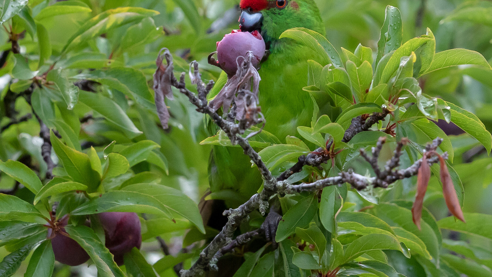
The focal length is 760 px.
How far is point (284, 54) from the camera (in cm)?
60.9
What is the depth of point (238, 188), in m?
0.63
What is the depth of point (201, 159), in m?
0.77
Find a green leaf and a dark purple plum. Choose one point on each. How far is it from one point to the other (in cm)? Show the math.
Green leaf: at (145, 202), depth ≈ 51.8 cm
Dark purple plum: at (121, 233), depth ≈ 55.6 cm
Gap in the image plane ≈ 3.5 cm
Depth gap = 55.6 - 51.8 = 3.8 cm
Total distance = √(gap in the image plane² + depth gap²) = √(3.5² + 3.8²) = 5.2 cm
